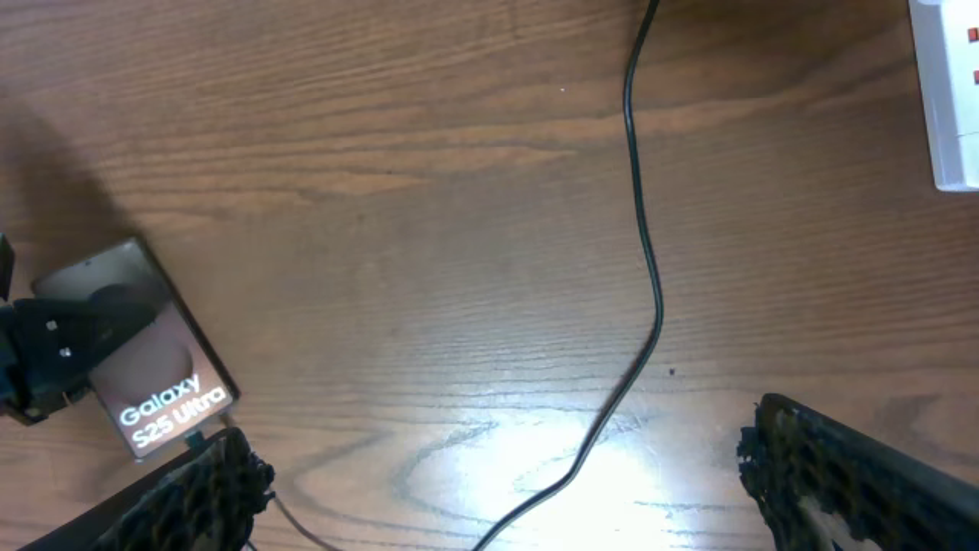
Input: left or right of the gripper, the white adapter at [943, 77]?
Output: right
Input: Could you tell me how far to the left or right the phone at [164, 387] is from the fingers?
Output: 24.9 cm left
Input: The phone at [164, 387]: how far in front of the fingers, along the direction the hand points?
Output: roughly 23.5 cm
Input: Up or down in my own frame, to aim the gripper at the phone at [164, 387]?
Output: down
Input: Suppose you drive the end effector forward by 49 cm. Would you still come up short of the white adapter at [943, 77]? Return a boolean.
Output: false
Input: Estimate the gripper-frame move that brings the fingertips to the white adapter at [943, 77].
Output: 24.7 cm right, 5.7 cm up and 21.7 cm forward
